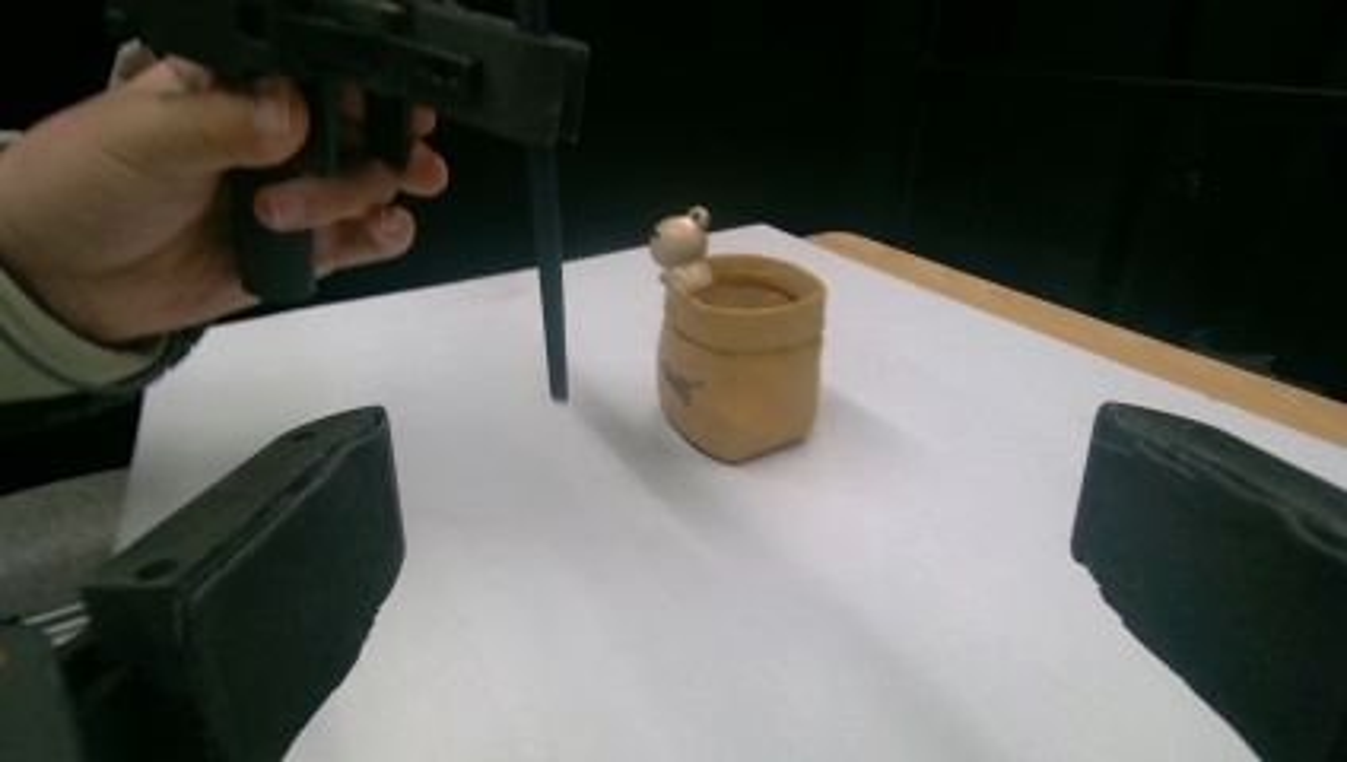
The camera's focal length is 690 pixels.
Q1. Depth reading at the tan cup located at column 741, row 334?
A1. 11.4 in

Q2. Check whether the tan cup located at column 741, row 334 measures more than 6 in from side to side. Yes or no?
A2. no

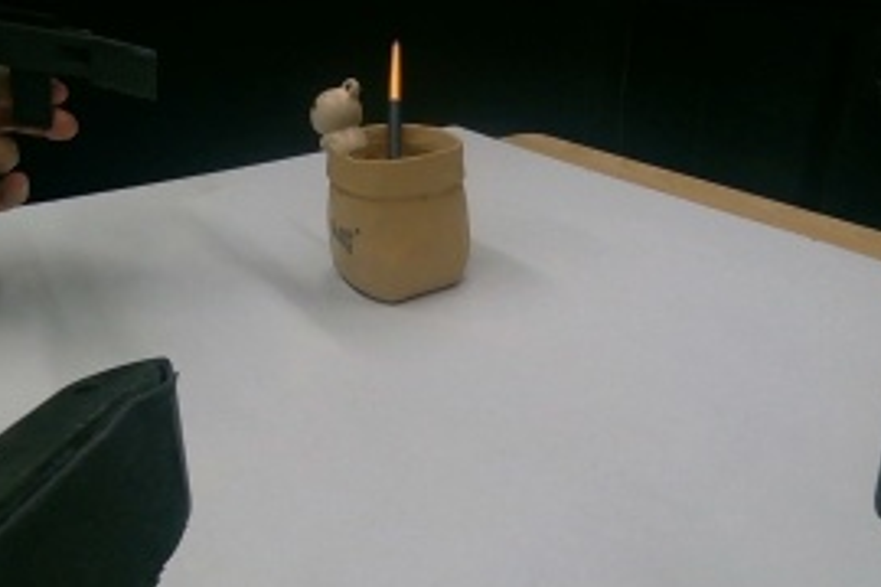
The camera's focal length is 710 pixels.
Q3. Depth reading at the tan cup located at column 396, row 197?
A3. 13.7 in

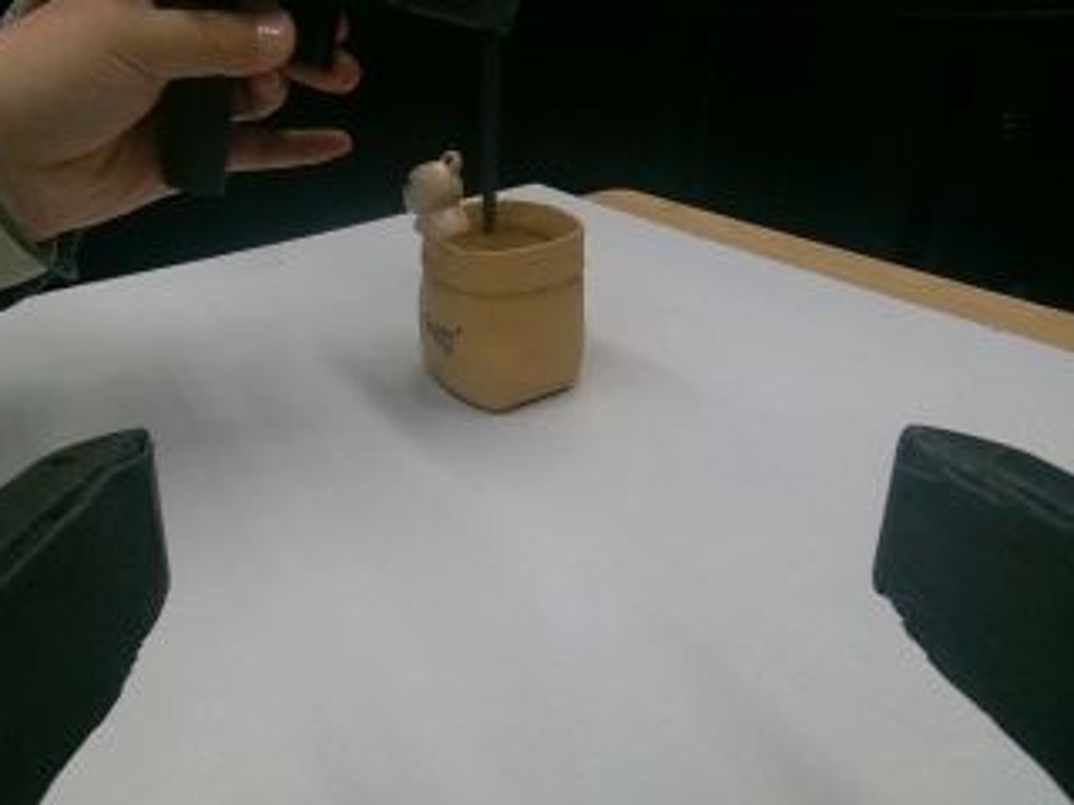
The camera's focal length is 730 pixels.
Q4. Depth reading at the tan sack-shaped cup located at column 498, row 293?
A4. 12.0 in

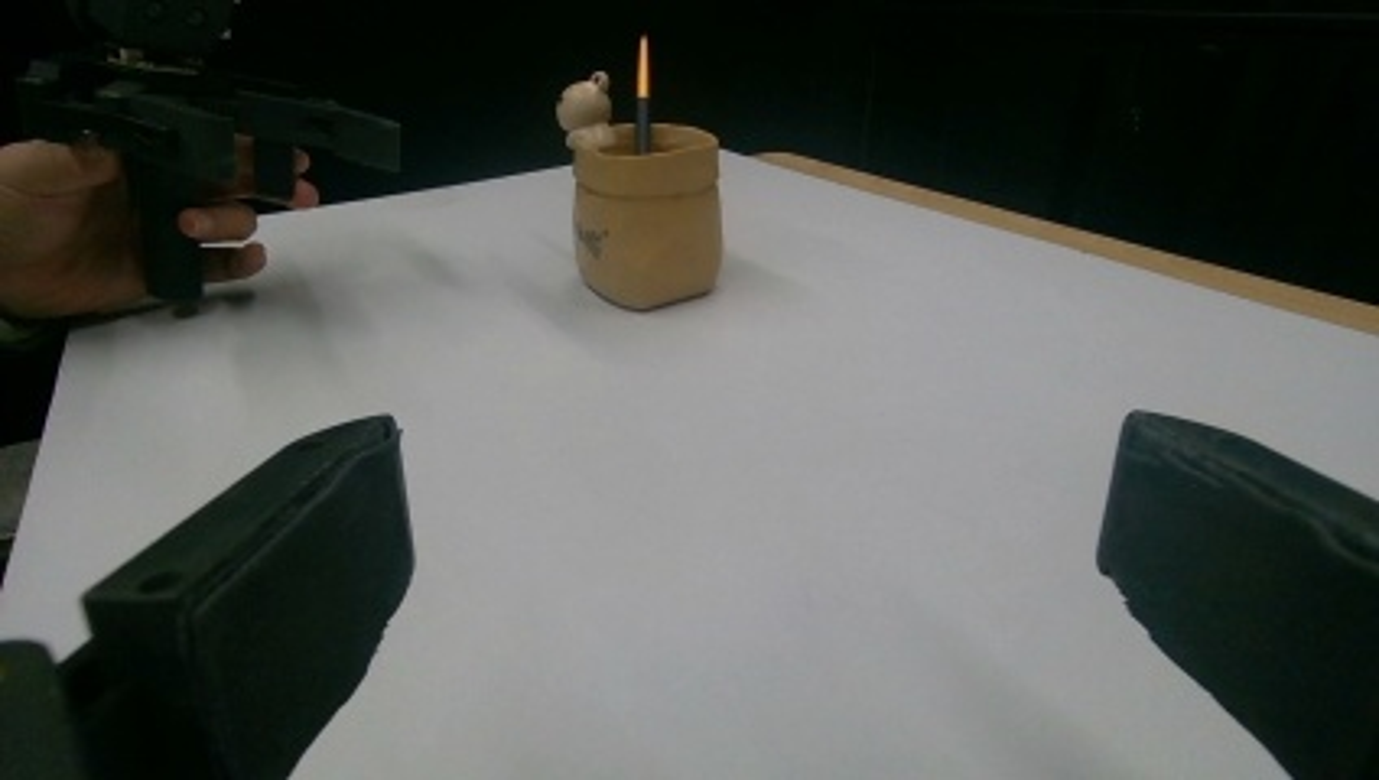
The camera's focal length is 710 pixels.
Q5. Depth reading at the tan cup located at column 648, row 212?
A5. 13.1 in

